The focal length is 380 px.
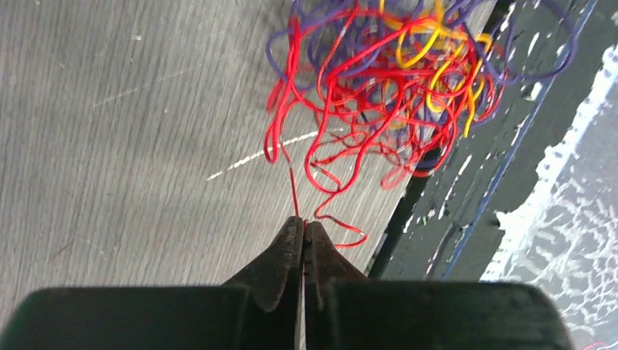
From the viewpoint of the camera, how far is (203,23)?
16.6 cm

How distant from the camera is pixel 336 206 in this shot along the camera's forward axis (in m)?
0.235

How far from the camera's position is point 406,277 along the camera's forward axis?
0.286 meters

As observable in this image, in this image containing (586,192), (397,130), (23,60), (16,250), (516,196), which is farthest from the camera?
(586,192)

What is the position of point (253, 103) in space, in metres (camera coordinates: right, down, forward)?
(-0.028, -0.036, 0.189)

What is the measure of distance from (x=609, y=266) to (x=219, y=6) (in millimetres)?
462

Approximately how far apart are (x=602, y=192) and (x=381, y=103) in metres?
0.267

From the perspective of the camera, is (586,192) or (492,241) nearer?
(492,241)

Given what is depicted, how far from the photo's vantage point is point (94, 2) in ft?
0.487

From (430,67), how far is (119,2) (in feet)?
0.470

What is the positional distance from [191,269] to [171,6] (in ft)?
0.452

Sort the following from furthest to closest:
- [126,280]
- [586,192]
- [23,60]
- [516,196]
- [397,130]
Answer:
[586,192]
[516,196]
[397,130]
[126,280]
[23,60]

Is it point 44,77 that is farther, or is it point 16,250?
point 16,250

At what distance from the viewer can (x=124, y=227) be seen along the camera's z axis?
7.47 inches

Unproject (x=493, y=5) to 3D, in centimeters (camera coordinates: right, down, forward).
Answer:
(10.7, -9.8, 21.8)

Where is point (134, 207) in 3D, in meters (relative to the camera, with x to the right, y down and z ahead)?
(-0.088, 0.016, 0.187)

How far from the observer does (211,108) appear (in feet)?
0.597

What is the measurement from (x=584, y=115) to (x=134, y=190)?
315mm

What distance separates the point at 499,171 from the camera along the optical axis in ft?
0.899

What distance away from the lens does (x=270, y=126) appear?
197 mm

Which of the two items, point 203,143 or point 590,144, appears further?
point 590,144

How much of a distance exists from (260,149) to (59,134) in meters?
0.092

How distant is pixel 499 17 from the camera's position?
22.3 cm
